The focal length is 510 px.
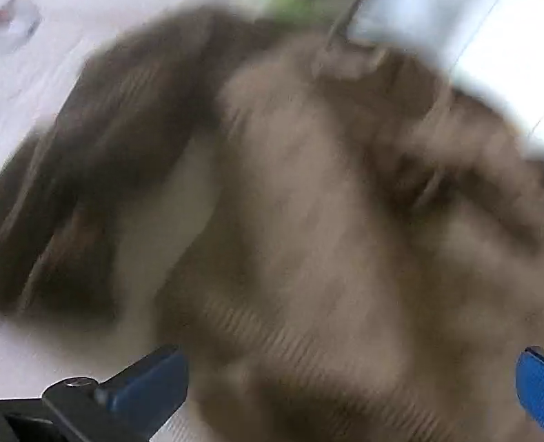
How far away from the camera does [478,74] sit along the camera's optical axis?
1.178 metres

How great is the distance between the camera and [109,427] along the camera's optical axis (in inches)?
3.16

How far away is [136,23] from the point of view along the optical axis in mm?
372

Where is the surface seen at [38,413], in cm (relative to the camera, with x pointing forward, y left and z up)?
(8.6, 4.6, -3.6)

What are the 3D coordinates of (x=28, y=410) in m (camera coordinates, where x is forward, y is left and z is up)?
(0.086, 0.048, -0.035)

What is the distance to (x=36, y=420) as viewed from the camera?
0.083 meters

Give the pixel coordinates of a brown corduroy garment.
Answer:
(322, 212)

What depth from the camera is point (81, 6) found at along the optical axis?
356 mm

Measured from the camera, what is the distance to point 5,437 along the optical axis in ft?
0.238

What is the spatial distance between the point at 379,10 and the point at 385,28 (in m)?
0.102

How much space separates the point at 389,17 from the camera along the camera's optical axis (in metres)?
1.604

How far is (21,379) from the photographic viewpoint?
0.547 ft
